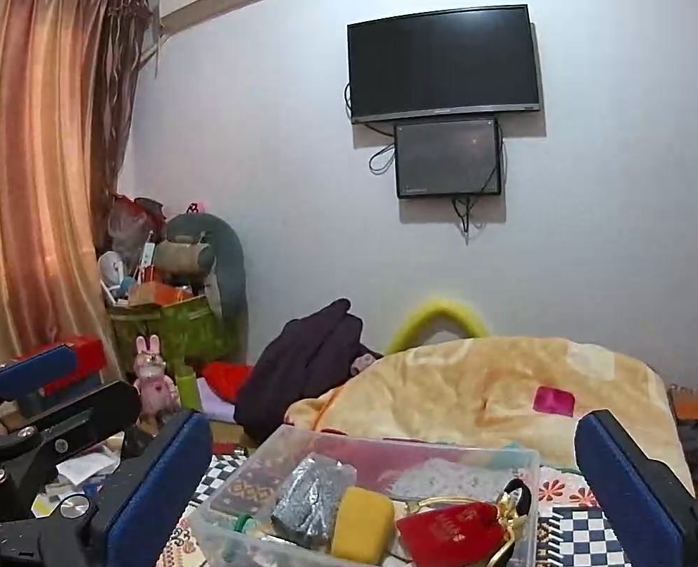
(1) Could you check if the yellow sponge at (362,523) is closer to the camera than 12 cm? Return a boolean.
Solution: false
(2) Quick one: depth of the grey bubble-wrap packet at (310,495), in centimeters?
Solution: 31.6 cm
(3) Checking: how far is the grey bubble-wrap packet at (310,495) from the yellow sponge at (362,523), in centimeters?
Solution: 6.4 cm
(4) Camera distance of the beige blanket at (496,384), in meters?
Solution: 0.845 m
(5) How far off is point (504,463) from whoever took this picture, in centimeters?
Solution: 34.9 cm
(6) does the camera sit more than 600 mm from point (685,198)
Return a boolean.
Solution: true
